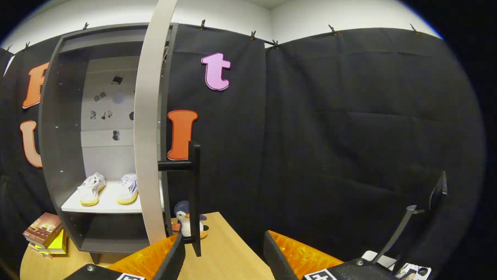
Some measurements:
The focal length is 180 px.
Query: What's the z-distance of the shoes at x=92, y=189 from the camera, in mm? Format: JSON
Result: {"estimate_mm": 351}
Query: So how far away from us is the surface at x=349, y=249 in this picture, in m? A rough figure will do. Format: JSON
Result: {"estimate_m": 0.67}
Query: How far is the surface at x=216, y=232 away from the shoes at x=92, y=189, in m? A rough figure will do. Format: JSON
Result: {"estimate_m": 0.59}
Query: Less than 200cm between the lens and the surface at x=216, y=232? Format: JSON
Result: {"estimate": true}
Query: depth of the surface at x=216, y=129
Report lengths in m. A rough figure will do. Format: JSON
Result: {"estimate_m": 1.05}
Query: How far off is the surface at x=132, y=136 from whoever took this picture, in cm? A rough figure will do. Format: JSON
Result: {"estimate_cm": 60}
